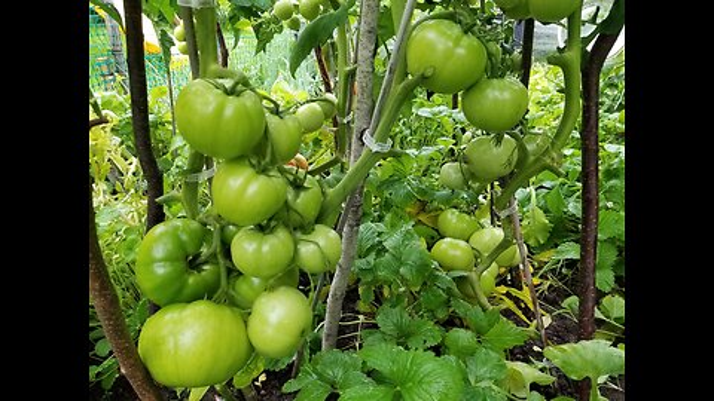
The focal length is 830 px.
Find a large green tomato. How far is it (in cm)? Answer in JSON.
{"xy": [194, 343], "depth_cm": 72.0}
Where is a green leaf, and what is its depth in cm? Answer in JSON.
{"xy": [586, 360], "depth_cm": 94.0}
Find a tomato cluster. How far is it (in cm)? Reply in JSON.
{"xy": [237, 239], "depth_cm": 74.3}
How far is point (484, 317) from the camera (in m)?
1.127
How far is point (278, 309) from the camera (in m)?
0.733
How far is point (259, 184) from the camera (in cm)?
70.7
